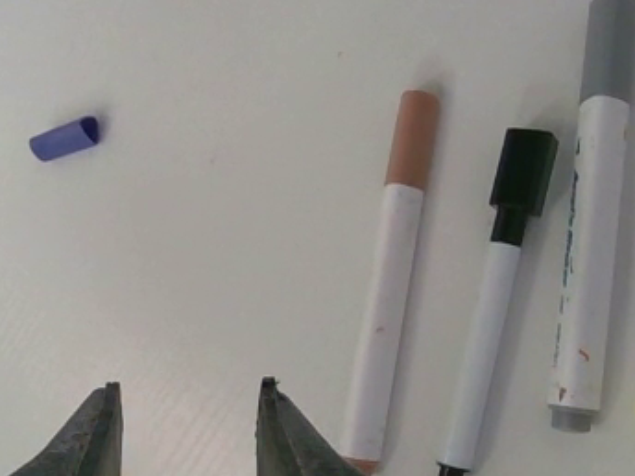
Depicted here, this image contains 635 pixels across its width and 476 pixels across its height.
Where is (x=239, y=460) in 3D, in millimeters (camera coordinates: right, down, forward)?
(-27, 78, 272)

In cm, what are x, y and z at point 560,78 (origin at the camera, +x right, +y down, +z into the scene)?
(7.0, -4.6, 25.2)

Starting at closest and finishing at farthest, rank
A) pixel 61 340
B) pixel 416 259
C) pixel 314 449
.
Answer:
pixel 314 449, pixel 416 259, pixel 61 340

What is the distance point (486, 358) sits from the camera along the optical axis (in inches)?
9.35

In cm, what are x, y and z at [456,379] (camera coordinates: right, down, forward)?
(4.1, 4.3, 24.6)

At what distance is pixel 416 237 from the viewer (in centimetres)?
25.8

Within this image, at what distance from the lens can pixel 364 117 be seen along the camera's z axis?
0.277 meters

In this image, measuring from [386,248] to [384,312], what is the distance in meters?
0.020

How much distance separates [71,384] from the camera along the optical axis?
0.310 m

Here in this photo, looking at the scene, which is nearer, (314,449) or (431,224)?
(314,449)

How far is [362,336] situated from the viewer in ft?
0.830

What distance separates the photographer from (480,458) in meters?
0.238

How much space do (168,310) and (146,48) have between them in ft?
0.358

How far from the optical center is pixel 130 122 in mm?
322

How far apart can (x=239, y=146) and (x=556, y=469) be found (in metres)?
0.153

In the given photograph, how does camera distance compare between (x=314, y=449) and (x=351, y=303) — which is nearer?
(x=314, y=449)

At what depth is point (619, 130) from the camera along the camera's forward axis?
23.5 cm

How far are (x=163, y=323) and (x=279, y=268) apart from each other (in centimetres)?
5.2

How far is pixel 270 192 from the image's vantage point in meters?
0.287

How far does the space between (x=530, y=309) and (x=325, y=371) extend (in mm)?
67

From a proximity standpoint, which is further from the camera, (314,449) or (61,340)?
(61,340)

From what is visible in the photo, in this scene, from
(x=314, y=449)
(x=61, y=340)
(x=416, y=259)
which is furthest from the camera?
(x=61, y=340)

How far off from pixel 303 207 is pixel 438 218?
4.8 cm
